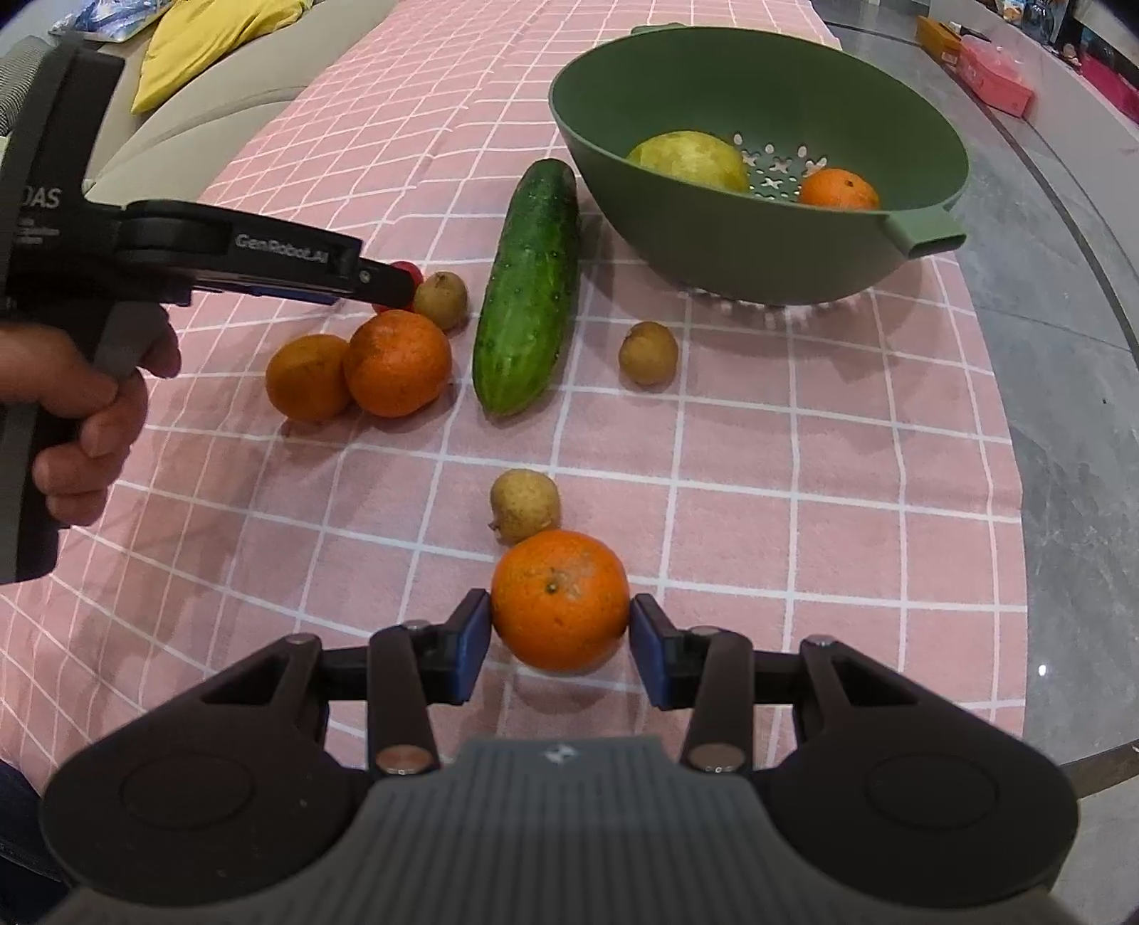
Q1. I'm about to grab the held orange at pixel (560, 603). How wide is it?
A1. It measures about 0.04 meters.

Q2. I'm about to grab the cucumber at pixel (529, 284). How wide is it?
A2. It measures about 0.04 meters.

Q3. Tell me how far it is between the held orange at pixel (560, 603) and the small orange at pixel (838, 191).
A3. Approximately 0.23 meters.

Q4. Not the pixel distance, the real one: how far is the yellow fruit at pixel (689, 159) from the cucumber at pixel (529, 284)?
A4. Estimated: 0.09 meters.

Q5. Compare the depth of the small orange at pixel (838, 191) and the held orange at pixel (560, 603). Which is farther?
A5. The small orange is deeper.

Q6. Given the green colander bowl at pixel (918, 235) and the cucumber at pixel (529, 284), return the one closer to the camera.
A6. Going with the green colander bowl.

